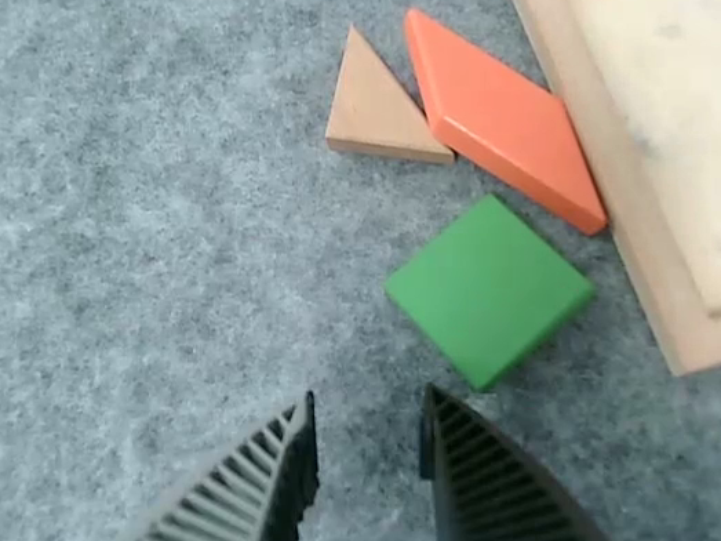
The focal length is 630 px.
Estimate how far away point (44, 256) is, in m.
0.167
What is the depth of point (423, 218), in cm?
15.8
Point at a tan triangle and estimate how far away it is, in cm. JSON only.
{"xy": [374, 109], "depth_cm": 15.5}
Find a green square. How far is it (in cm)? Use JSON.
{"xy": [488, 291], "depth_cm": 13.6}
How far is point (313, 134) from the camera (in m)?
0.166
